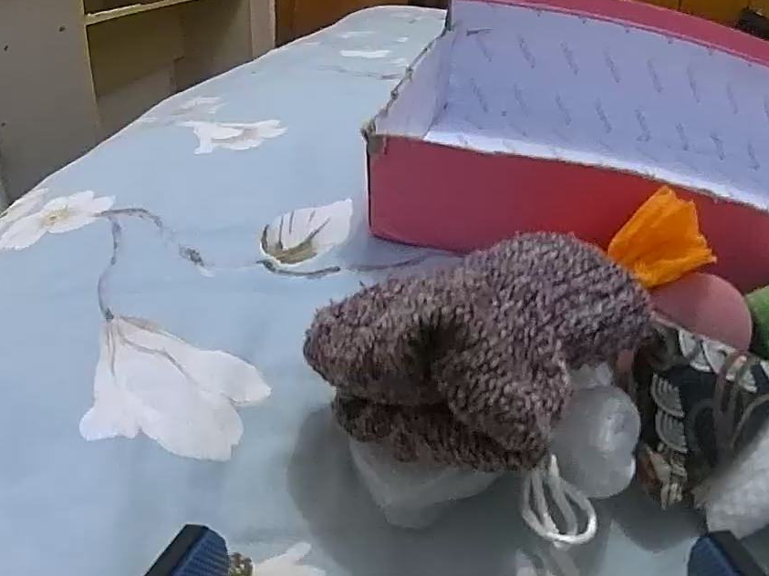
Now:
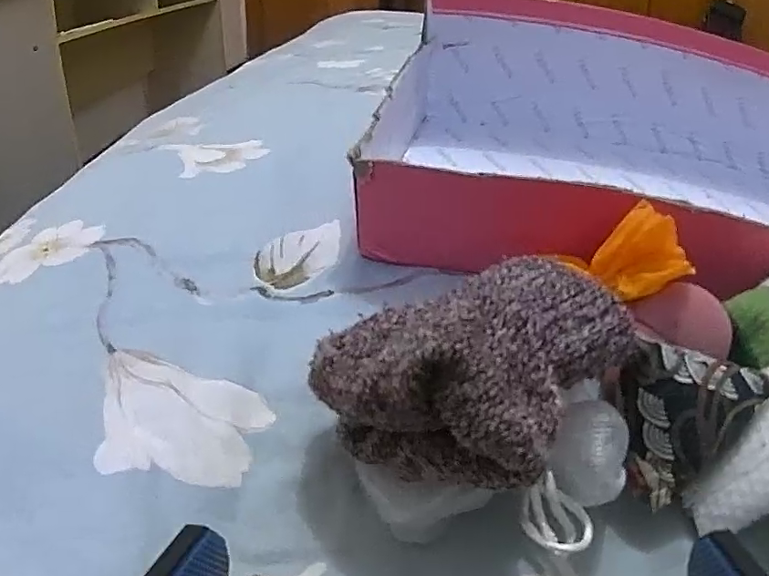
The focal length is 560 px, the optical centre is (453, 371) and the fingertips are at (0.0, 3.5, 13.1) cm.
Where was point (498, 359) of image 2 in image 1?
[503, 331]
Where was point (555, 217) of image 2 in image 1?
[573, 201]
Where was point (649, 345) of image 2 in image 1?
[666, 329]
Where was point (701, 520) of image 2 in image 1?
[713, 519]
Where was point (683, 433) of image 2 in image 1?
[698, 424]
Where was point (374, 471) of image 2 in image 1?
[368, 449]
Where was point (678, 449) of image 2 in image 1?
[692, 442]
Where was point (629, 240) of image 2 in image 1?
[649, 225]
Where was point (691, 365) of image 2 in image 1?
[709, 354]
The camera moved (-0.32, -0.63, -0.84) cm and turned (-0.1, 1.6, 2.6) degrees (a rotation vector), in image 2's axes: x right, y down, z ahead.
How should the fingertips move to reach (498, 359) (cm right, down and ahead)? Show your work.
Match in image 1: (503, 331)
Lens distortion: small
Corrected for the turn = (503, 331) rotated by (0.1, -1.6, -2.6) degrees = (485, 328)
Disparity in y = 328 − 359 = -31 px
Pixels from centre = 328 − 371 = -43 px
Depth = (focal length × move down − pixels from centre × move ahead) ÷ disparity = (560 × (-0.63) − (-43) × (-0.84)) ÷ (-31) = (-352.8 − 36.12) ÷ (-31) = -388.92 ÷ (-31) = 12.5 cm
Right of the camera = (x − centre x) × depth ÷ focal length = (498 − 453) × 12.5 ÷ 560 = 1.0 cm
Down from the camera = (y − centre y) × depth ÷ focal length = (359 − 371) × 12.5 ÷ 560 = -0.3 cm
Offset = (right, down, depth) − fingertips = (1.0, -0.3, 12.5) − (0.0, 3.5, 13.1) = (1.0, -3.8, -0.6) cm
Would closing now pinch that exact spot? no
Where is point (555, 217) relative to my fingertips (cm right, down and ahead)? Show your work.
Match in image 1: (573, 201)
Lens distortion: too large to triangulate
Estimated depth ≈ 20.4 cm
Right of the camera ≈ 3.9 cm
Down from the camera ≈ -5.9 cm
Offset = (right, down, depth) − fingertips = (3.9, -5.9, 20.4) − (0.0, 3.5, 13.1) = (3.9, -9.4, 7.3) cm
Would closing now pinch that exact spot? no
